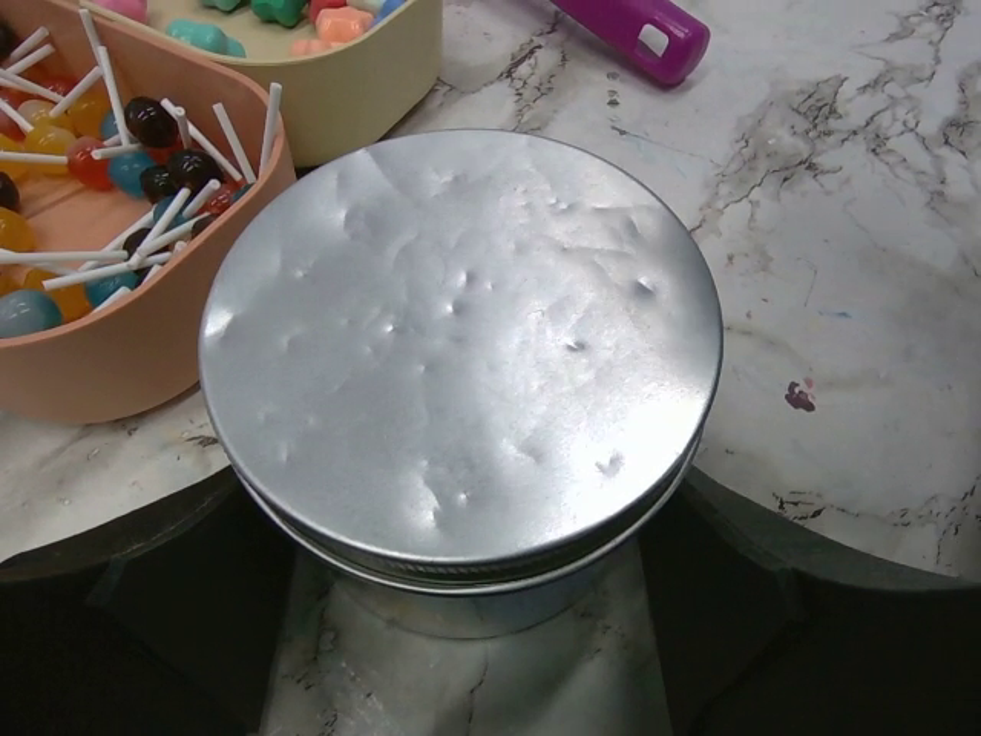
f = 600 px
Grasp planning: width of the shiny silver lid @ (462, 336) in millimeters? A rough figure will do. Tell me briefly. The shiny silver lid @ (462, 336) measures 78 mm across.
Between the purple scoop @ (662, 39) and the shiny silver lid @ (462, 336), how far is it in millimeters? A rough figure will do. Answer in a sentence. Measured point to point, the shiny silver lid @ (462, 336) and the purple scoop @ (662, 39) are 200 mm apart.
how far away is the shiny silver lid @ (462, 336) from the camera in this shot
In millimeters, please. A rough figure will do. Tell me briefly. The shiny silver lid @ (462, 336) sits 92 mm from the camera.
